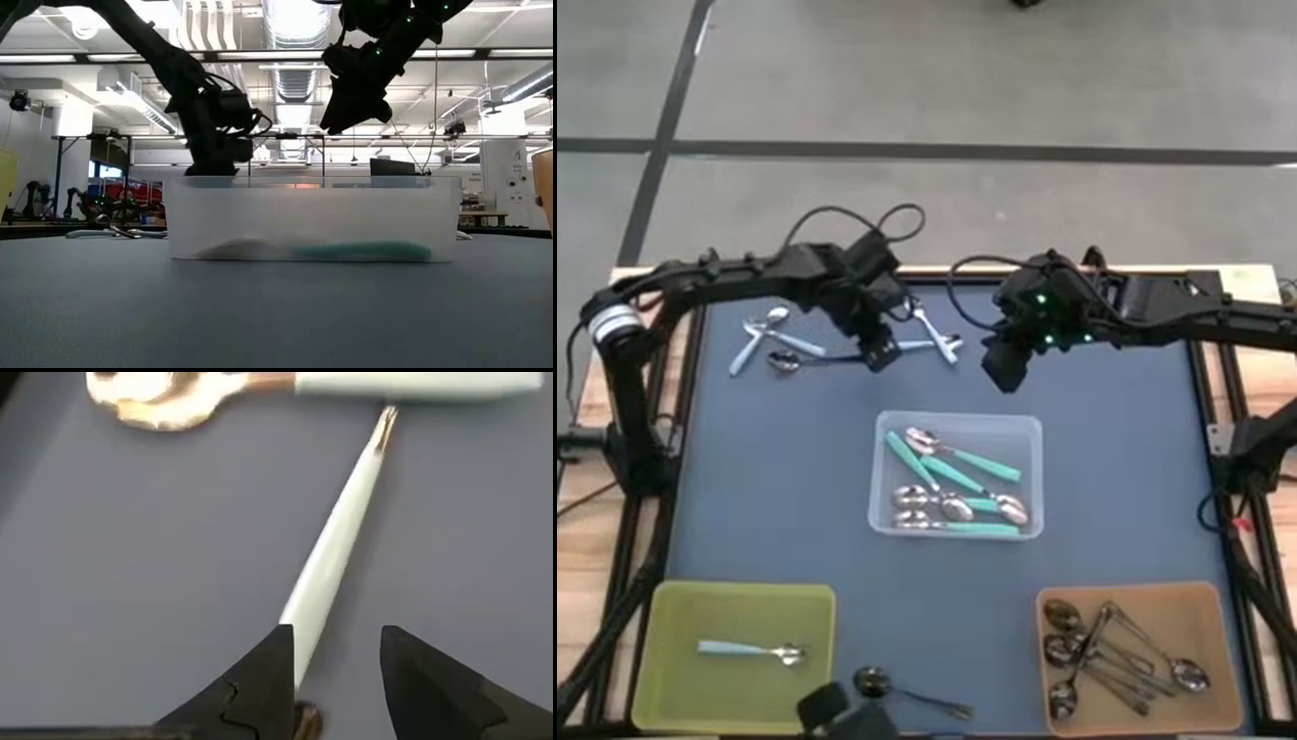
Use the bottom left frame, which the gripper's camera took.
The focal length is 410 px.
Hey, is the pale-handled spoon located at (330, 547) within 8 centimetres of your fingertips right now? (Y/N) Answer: Y
